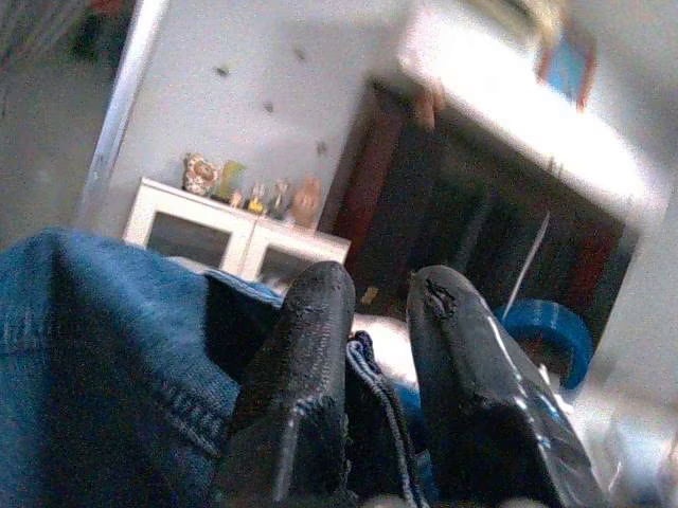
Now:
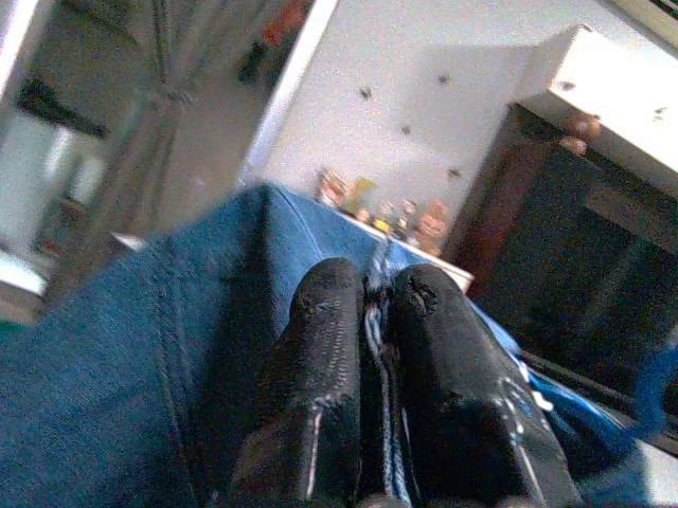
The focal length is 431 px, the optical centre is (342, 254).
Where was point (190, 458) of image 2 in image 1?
on the gripper
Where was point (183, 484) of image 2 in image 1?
on the gripper
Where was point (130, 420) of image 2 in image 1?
out of view
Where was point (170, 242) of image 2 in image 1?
out of view
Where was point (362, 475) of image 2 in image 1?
on the gripper
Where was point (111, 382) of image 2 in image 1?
out of view
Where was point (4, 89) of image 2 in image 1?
out of view
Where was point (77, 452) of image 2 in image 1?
out of view
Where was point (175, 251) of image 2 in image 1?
out of view
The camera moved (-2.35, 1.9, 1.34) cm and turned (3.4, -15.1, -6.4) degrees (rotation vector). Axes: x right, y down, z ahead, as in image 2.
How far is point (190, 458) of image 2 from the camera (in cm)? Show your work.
In image 1: it moves with the camera, so can't triangulate
Depth by eye ≈ 10.1 cm
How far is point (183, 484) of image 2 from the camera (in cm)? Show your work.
In image 1: it moves with the camera, so can't triangulate
Depth by eye ≈ 9.9 cm
